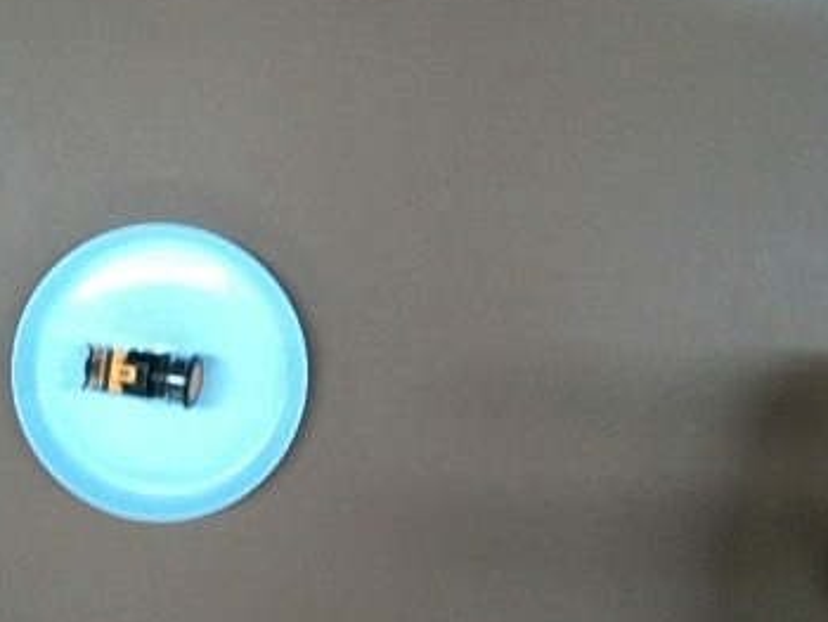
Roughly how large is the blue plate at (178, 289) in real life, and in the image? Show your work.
True size ≈ 18.7 cm
Edge pixels: (159, 225), (159, 521)
Size in pixels = 521 − 225 = 296 px
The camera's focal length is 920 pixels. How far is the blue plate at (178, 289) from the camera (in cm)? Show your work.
Distance from the camera = focal length × true size / size in pixels = 920 × 18.7 / 296 = 58.1 cm
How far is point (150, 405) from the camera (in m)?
0.589
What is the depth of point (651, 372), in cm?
58.8
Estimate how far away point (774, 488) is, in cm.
59.1
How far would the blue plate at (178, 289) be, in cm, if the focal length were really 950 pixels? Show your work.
Distance from the camera = focal length × true size / size in pixels = 950 × 18.7 / 296 = 60.0 cm
